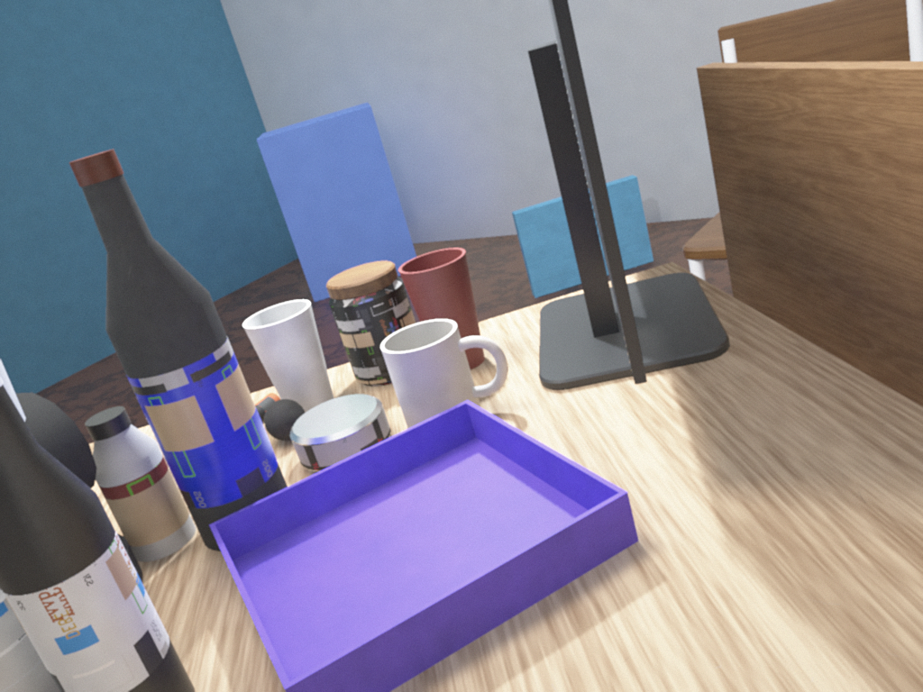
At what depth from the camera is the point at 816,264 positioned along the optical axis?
77.9 cm

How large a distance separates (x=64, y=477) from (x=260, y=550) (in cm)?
21.1

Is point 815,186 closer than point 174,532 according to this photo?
No

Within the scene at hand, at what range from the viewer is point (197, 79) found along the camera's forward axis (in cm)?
446.4

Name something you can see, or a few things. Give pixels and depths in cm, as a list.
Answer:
- cup [291, 352]: 79.2 cm
- monitor [656, 301]: 83.2 cm

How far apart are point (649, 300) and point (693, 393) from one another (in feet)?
0.67

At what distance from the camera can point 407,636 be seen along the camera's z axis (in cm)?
44.1

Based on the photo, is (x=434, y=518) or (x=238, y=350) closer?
(x=434, y=518)

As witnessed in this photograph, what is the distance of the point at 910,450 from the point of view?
513mm

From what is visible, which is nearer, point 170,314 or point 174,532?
point 170,314

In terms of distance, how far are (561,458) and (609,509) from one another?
0.224 feet

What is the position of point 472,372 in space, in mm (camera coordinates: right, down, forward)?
(11, 27, 818)

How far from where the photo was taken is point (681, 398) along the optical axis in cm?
65.3

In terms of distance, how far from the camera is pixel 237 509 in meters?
0.61

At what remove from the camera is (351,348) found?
0.84 m

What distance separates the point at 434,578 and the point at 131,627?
18.0cm

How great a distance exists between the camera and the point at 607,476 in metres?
0.58

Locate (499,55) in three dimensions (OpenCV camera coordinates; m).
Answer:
(0.174, -1.321, 3.719)
